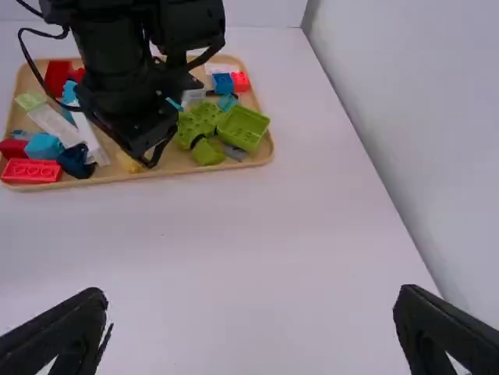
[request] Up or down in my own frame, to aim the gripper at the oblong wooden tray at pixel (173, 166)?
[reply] Down
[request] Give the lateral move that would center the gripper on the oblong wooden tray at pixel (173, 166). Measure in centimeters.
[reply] Left by 11.4 centimetres
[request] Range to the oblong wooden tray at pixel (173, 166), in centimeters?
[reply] 44.6 centimetres
